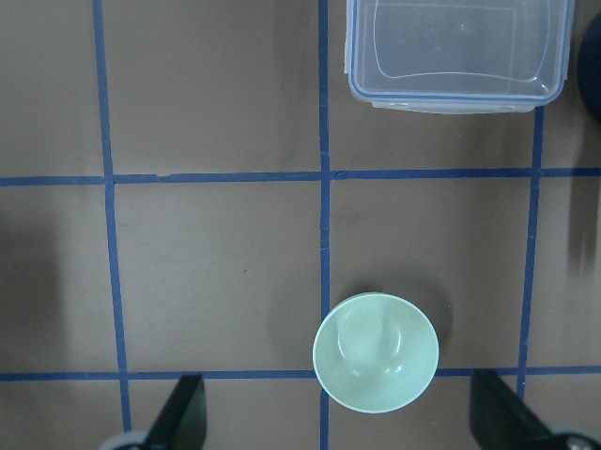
> Say how far the tool tip is from the green bowl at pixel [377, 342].
15 in
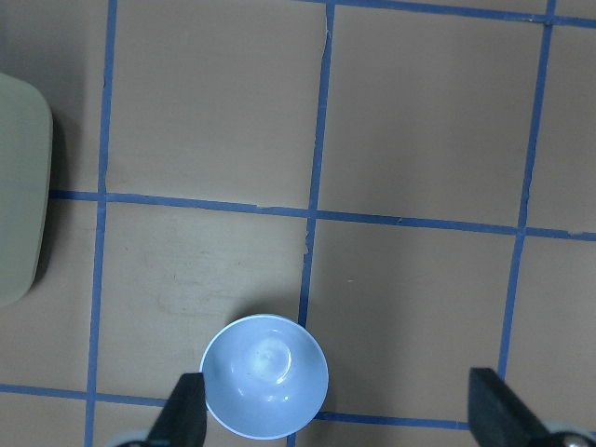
> Say how far the tool tip is from the blue bowl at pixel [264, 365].
15 in
